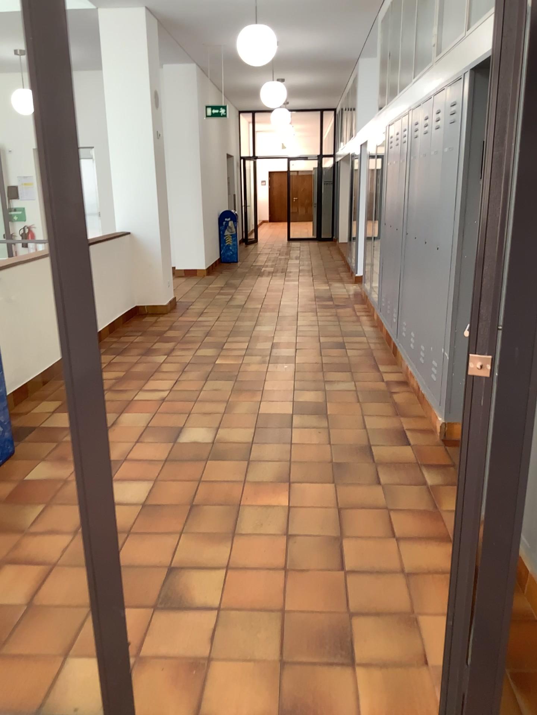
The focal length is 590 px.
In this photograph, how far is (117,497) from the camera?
314 centimetres

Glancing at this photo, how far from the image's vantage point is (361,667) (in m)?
1.99

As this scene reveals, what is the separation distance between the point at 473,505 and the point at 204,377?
367 cm

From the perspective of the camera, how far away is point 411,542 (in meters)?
2.67

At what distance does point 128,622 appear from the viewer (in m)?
2.20

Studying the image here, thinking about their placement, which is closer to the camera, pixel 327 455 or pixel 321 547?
pixel 321 547

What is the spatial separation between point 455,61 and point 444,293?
135 centimetres

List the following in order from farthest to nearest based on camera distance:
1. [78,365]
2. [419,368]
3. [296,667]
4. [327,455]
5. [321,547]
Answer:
[419,368]
[327,455]
[321,547]
[296,667]
[78,365]

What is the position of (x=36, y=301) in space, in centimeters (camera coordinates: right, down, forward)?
(-185, -39, 476)

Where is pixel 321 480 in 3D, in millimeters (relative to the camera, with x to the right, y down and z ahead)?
(297, 717, 3254)

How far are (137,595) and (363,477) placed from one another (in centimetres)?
142

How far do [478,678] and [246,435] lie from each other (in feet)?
7.72

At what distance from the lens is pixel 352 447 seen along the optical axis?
3.67 m

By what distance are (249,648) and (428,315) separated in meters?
2.69

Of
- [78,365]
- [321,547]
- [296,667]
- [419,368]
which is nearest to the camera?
[78,365]

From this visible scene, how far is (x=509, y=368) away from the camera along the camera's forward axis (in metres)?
1.32

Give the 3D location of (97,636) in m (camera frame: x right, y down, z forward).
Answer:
(-0.44, 0.74, 1.54)

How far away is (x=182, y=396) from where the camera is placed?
453 centimetres

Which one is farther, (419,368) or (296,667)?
(419,368)

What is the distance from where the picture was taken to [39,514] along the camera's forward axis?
2.96 meters

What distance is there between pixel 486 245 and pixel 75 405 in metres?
1.01

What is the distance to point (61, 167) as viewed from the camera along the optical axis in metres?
1.29

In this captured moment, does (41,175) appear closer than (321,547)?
Yes
